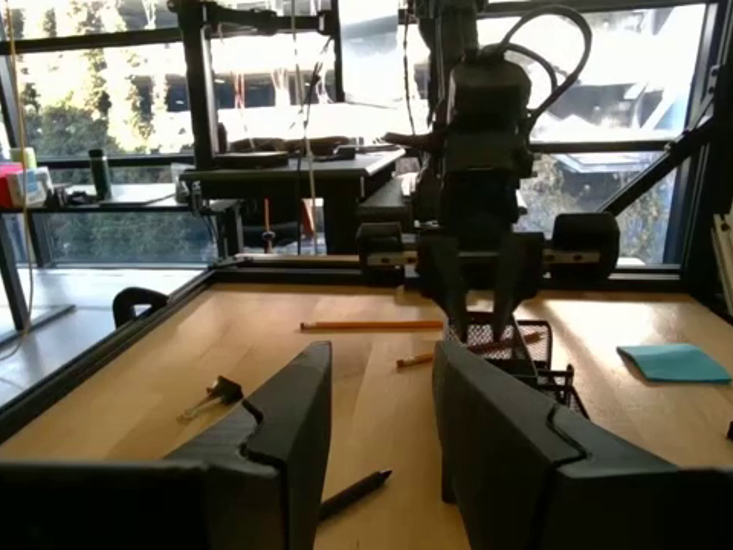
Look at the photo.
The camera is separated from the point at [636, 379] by 48.8 cm.
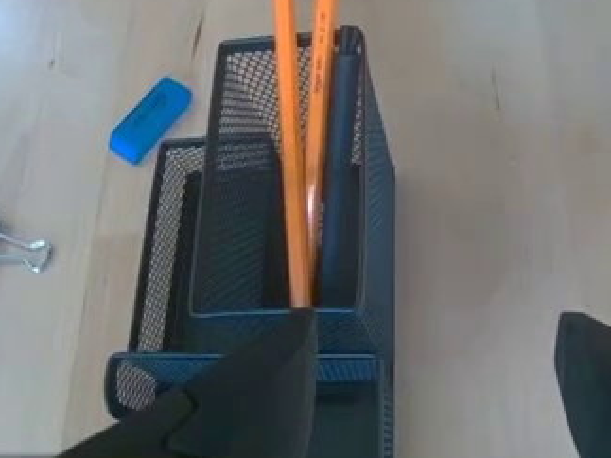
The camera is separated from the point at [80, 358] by 30.2 cm.
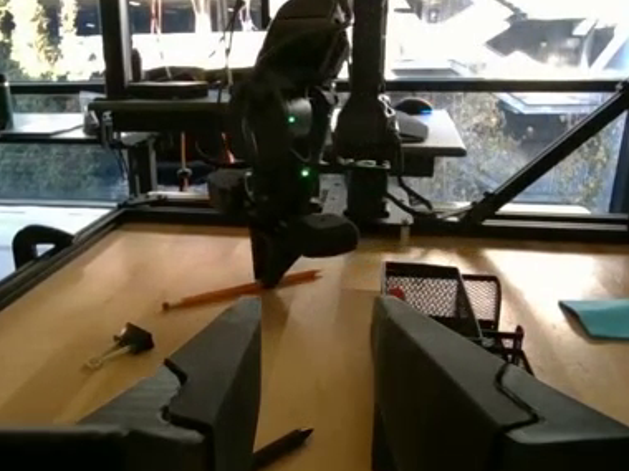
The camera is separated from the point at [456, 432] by 7.0 cm.
